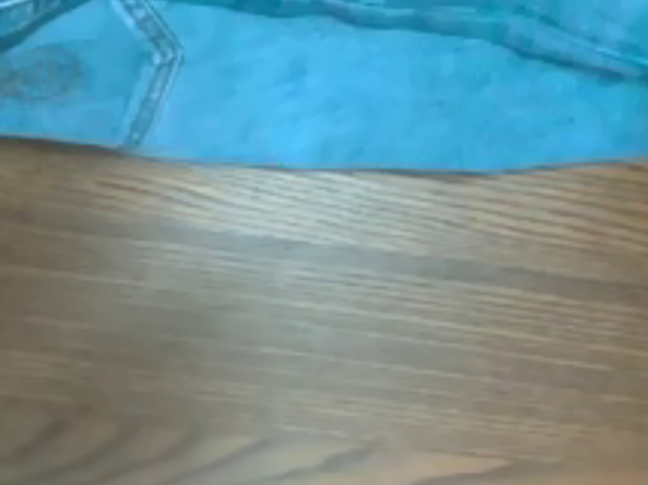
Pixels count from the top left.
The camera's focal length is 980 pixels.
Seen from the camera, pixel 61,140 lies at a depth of forty-three centimetres.
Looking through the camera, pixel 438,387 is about forty-seven centimetres away.
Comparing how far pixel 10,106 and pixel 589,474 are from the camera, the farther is pixel 589,474.
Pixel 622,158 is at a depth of forty-eight centimetres.
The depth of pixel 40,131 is forty-two centimetres.
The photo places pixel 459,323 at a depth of forty-seven centimetres.
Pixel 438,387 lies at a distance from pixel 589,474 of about nine centimetres.
